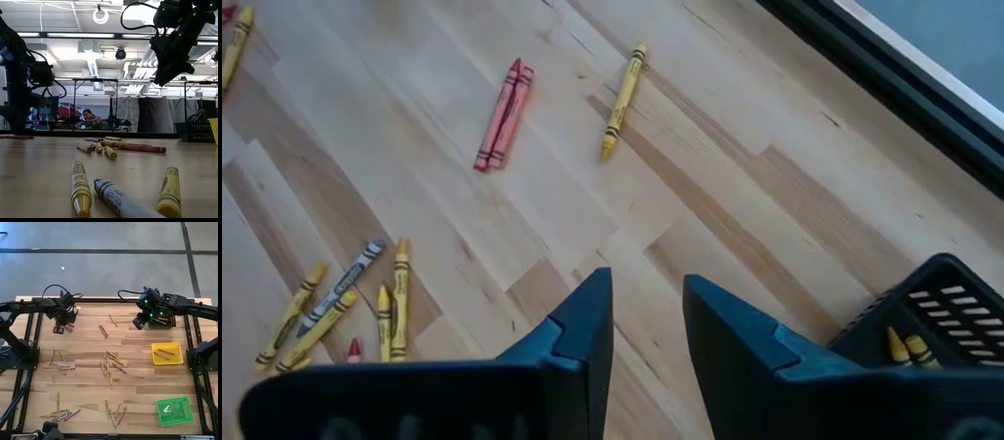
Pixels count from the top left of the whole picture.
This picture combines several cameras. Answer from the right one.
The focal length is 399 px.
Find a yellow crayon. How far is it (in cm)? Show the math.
Location: (623, 100)
Edge pixels: (602, 162), (643, 44)
Span in pixels = sqrt((643 - 602)^2 + (162 - 44)^2) = 125 px
Actual span ≈ 9.1 cm
Depth = focal length * actual span / span in pixels = 399 * 9.1 / 125 = 29.0 cm
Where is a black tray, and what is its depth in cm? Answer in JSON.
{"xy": [943, 310], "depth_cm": 21.7}
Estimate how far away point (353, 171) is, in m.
0.314
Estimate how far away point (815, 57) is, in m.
0.275
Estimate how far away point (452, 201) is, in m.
0.297
